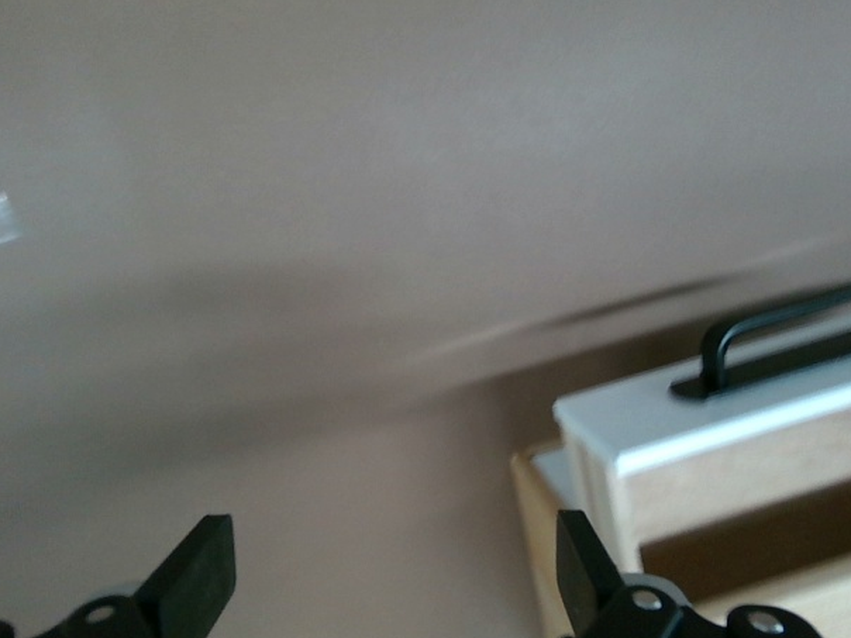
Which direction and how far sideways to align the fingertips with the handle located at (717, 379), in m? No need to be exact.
right: 0.16
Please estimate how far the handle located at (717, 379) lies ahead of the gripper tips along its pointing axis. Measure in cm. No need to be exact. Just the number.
13
